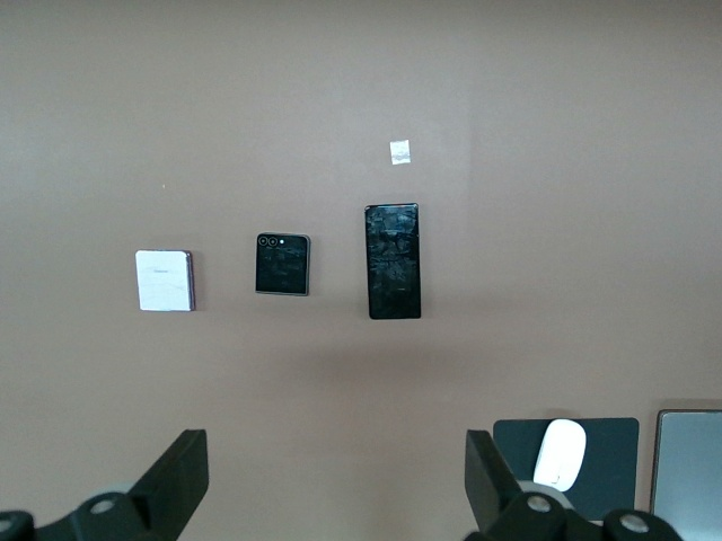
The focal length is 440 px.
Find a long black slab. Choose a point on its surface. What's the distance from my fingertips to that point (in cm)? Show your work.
Where the fingertips would meet: at (337, 440), depth ≈ 16.4 cm
Long black slab: at (394, 260), depth ≈ 59.5 cm
Forward = object depth - fingertip depth = 59.5 - 16.4 = 43.1 cm
Right of the fingertips ≈ 5.1 cm
Down from the fingertips ≈ -8.2 cm
Total distance = √(forward² + right² + down²) = √(43.1² + 5.1² + (-8.2)²) = 44.2 cm
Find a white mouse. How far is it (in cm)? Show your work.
Location: (561, 453)
Edge pixels: (541, 447), (582, 461)
Span in pixels = √((582 - 541)² + (461 - 447)²) = 43 px
Physical span ≈ 6.3 cm
Distance from the camera = focal length × physical span / span in pixels = 440 × 6.3 / 43 = 64.5 cm
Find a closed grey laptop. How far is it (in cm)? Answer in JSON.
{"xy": [689, 472], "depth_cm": 62.4}
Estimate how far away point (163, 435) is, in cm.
66.2
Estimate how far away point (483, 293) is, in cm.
60.3
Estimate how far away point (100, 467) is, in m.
0.68
